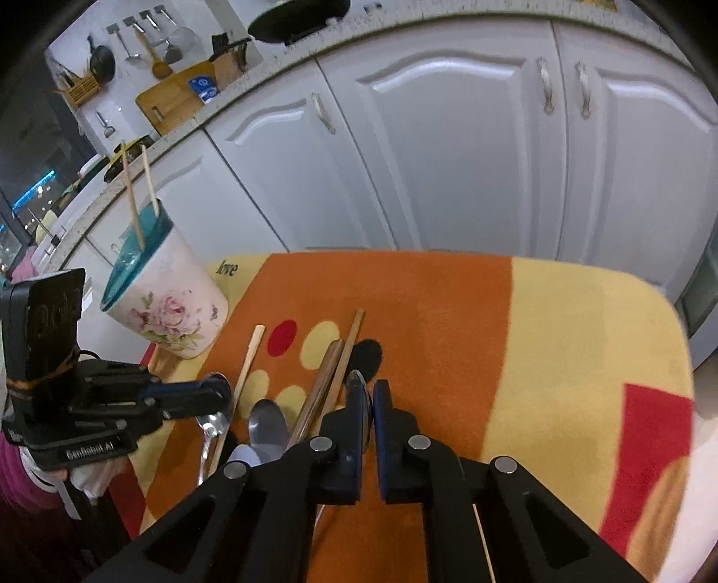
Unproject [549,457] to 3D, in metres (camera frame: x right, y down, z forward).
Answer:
(0.097, 0.072, 0.105)

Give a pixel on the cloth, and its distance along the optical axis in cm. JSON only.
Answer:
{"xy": [227, 269], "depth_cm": 34.5}

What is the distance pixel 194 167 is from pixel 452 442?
2.903 feet

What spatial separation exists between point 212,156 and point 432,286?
82.9cm

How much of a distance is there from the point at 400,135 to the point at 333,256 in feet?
1.288

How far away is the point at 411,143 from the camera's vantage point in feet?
1.579

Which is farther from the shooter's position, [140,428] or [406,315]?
[406,315]

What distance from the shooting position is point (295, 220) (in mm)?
852

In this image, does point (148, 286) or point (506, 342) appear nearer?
point (506, 342)

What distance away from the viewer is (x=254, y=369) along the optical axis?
8.56 inches

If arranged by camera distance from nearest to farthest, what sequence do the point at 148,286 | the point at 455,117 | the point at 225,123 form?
the point at 148,286 → the point at 455,117 → the point at 225,123

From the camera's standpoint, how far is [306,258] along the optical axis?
28.1 centimetres

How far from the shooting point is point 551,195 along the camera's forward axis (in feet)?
1.404

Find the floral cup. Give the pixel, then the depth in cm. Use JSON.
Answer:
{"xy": [175, 309], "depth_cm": 21.5}

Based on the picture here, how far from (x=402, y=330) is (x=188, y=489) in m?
0.222

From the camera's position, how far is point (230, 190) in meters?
0.747

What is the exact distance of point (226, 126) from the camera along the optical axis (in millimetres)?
567

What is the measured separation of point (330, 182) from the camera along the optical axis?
0.660 m

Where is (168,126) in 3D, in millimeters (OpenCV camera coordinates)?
(-726, -725, 652)
